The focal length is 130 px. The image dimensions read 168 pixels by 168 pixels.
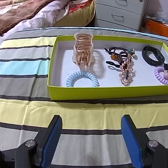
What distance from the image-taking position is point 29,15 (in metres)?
0.624

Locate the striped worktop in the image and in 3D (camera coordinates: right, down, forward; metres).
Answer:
(12, 107), at (-0.119, 0.039, 0.191)

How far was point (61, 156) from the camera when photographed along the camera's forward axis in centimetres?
14.9

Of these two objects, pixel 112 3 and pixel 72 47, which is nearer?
pixel 72 47

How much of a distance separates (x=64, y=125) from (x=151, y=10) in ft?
4.634

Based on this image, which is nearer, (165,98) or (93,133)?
(93,133)

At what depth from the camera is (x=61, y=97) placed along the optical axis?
19.8 cm

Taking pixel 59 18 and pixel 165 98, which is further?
pixel 59 18

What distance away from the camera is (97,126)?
18.0 centimetres

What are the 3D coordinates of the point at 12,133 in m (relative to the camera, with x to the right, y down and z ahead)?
(-0.106, 0.072, 0.162)

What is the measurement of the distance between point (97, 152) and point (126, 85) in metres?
0.128

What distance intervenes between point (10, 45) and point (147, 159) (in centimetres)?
38.0

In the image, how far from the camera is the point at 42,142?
78 mm

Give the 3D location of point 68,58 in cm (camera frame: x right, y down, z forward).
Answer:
(-3.3, -5.4, 27.3)

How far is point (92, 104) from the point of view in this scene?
20.3cm

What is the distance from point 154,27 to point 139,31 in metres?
0.161

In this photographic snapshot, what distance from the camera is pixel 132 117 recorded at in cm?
18.9

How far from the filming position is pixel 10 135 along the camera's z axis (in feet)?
0.527
